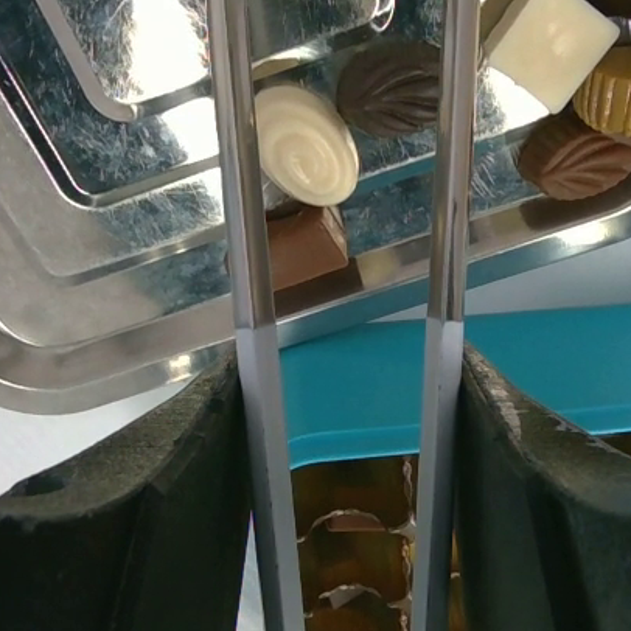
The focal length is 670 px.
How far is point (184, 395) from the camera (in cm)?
10.5
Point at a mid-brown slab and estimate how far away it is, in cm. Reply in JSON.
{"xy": [305, 241], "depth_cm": 20.0}
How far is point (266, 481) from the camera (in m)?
0.12
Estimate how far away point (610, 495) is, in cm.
6.3
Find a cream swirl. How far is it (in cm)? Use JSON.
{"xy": [306, 145], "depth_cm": 18.9}
